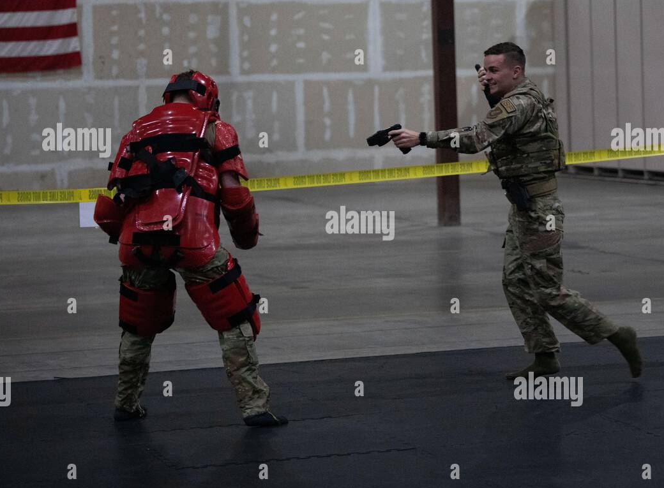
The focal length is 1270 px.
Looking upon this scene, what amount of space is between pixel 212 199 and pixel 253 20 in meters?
18.2

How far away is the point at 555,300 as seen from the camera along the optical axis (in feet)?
24.2

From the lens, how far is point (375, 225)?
1781 centimetres

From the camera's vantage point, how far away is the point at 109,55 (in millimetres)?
23969

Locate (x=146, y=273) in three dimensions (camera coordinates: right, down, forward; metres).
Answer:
(-0.97, 0.16, 6.68)

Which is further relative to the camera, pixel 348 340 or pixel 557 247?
pixel 348 340

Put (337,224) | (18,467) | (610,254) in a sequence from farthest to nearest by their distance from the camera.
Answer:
(337,224), (610,254), (18,467)

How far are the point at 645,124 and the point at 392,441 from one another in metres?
17.7

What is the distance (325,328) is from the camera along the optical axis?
9.78 m

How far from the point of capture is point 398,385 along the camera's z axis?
25.0 ft

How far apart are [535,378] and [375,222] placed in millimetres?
10758

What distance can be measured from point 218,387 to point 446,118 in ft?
34.8

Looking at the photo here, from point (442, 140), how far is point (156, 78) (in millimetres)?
17740

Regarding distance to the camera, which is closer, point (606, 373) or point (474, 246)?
point (606, 373)

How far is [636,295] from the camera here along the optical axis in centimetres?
1094

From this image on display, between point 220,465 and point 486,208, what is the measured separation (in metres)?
14.3

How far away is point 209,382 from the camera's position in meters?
7.88

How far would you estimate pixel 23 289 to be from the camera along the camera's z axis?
40.4 ft

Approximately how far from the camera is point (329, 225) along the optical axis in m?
17.7

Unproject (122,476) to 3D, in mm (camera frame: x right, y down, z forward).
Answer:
(-953, 1059, 5796)

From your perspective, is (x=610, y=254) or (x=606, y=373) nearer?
(x=606, y=373)

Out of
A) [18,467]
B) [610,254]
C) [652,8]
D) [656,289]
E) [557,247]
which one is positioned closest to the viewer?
[18,467]

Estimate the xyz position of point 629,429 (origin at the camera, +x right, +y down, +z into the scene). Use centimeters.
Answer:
(151, 94, 639)
